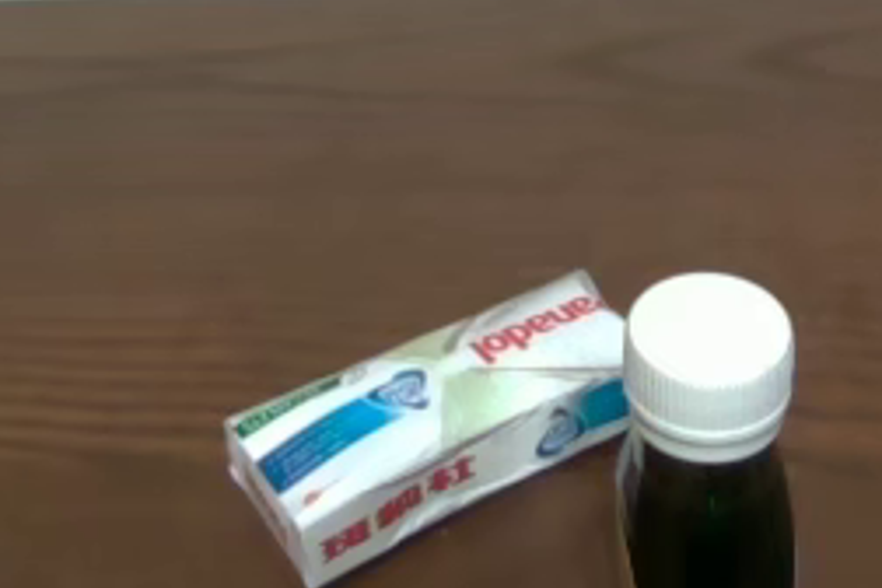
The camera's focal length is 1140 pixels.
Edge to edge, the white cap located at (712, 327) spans 1.1 inches.
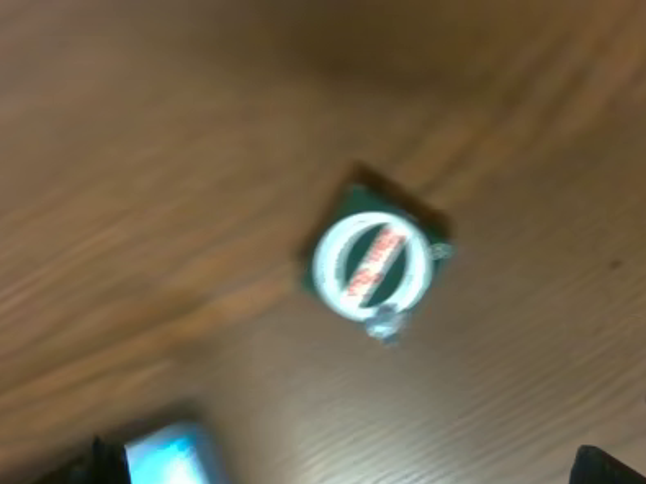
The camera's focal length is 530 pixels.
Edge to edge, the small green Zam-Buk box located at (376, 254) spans 2.5 inches.
